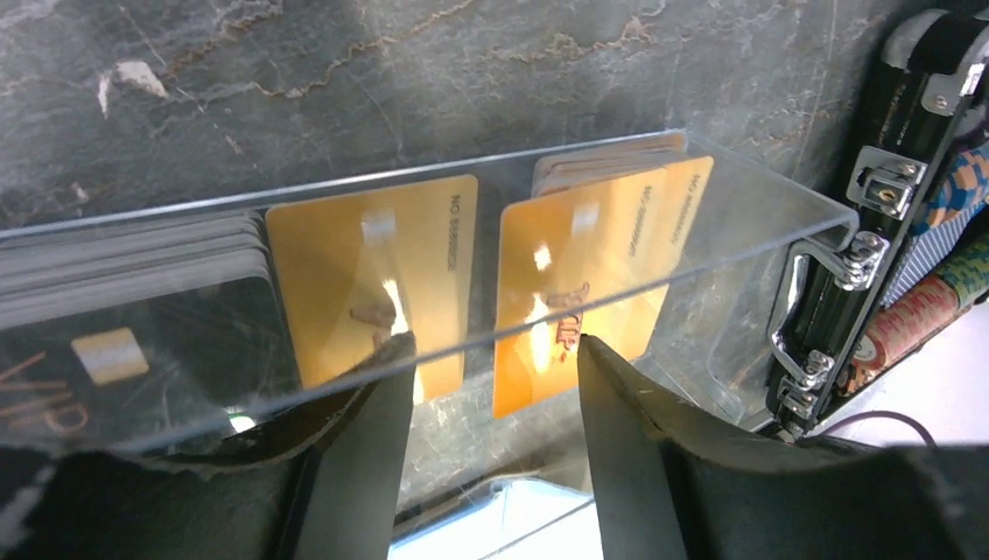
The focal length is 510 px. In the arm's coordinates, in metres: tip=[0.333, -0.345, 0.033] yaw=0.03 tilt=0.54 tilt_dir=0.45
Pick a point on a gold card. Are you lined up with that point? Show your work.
Gold card: at (372, 250)
Going straight down, the gripper lands at: (471, 311)
Offset right in the image ~ -0.027 m
Offset up in the image ~ 0.031 m
Image right, in the arm's axes = (cos(yaw), sin(yaw)) = (cos(0.03), sin(0.03)) = (1.000, 0.030)
Image up, in the arm's axes = (-sin(yaw), cos(yaw)) = (-0.030, 1.000)
Move = offset right * image right + offset up * image up = -0.027 * (1.000, 0.030) + 0.031 * (-0.030, 1.000) = (-0.028, 0.030) m
Goal = tip + move = (0.333, -0.345) + (-0.028, 0.030) = (0.305, -0.315) m
Distance to move = sqrt((-0.028)**2 + 0.030**2) = 0.041 m
Lined up (within 0.02 m)? 0.041 >= 0.02, so no
